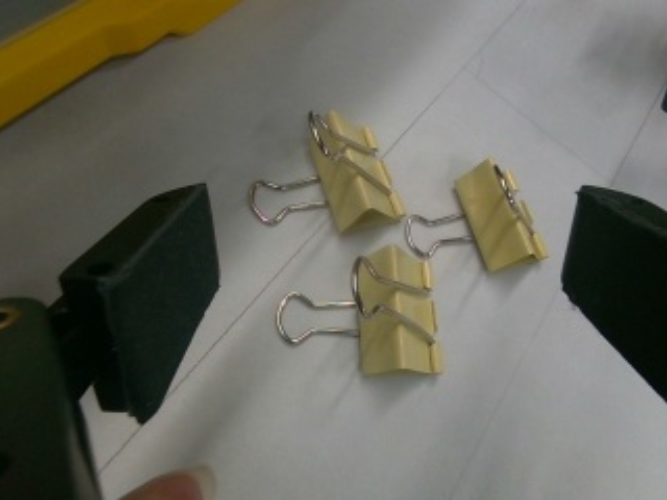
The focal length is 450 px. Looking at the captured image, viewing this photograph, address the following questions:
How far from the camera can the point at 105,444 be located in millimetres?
132

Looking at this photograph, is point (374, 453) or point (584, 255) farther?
point (374, 453)

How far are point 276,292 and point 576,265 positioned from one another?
0.097 m

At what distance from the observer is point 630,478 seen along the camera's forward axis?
159 mm

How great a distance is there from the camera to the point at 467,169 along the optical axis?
0.196m

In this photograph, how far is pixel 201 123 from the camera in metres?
0.176

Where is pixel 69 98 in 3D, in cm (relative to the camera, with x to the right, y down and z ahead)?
(-9.5, -5.4, 16.8)

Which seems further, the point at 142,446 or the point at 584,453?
the point at 584,453

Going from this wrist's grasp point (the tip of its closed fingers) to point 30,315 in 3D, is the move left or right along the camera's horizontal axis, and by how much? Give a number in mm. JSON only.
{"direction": "left", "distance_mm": 56}

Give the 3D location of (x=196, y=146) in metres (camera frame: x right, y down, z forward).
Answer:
(-0.051, -0.038, 0.172)

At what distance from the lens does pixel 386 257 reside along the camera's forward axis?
0.156 metres

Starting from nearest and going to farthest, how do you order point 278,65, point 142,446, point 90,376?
1. point 90,376
2. point 142,446
3. point 278,65

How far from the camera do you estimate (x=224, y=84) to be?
0.606 feet

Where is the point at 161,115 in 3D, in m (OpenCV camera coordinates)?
(-0.064, -0.050, 0.173)

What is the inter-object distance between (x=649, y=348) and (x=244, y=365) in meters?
0.112

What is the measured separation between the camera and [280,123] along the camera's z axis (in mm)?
183

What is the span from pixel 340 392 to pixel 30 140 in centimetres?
13.6

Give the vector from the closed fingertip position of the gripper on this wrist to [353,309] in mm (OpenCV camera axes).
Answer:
(-4, 26, 55)

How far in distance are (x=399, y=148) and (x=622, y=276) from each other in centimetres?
12.3

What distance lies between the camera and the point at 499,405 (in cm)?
15.9

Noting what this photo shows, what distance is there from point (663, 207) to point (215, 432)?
0.226 metres

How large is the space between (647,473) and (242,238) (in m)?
0.173

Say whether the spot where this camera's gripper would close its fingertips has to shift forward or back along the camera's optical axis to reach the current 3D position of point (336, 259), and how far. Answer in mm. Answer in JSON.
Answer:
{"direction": "forward", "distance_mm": 60}

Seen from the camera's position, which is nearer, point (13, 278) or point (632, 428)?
point (13, 278)

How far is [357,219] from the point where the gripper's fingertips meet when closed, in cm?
5.2

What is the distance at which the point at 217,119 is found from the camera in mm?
178

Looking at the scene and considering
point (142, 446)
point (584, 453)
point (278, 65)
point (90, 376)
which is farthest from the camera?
point (278, 65)
